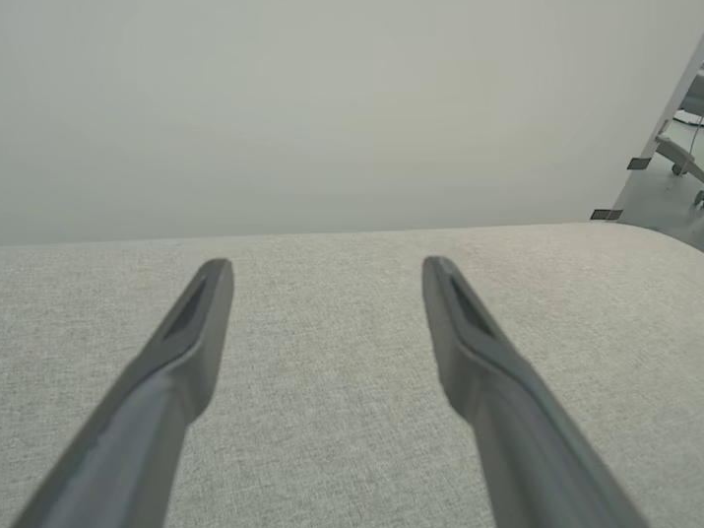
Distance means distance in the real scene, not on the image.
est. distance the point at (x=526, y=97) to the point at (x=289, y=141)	0.321 m
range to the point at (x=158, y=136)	0.520 m
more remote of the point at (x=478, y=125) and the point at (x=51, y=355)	the point at (x=478, y=125)
